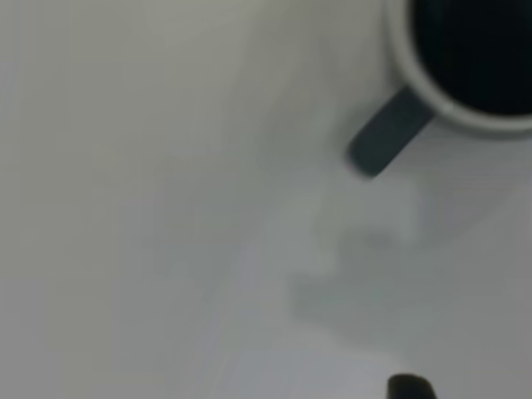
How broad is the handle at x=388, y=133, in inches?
Approximately 0.7 in.
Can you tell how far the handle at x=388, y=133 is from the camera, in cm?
I'd estimate 30.2 cm.
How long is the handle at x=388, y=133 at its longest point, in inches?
Around 1.6 in, longest side.
